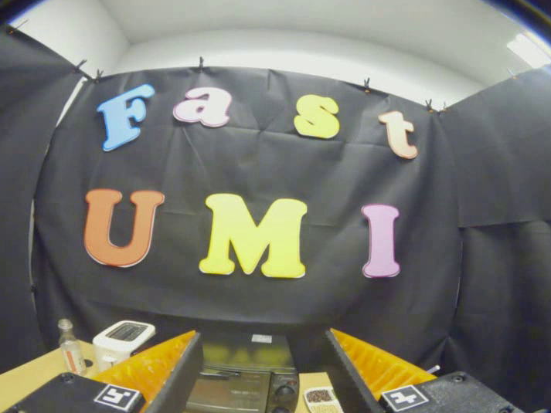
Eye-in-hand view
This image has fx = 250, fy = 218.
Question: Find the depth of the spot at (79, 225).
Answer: roughly 71 centimeters

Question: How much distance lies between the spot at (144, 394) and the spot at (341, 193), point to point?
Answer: roughly 89 centimeters

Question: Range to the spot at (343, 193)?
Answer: roughly 89 centimeters

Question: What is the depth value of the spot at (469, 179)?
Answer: roughly 85 centimeters

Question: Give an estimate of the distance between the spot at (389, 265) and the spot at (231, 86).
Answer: roughly 106 centimeters

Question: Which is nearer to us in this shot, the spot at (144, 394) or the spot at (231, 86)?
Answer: the spot at (144, 394)

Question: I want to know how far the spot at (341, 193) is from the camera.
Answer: roughly 89 centimeters

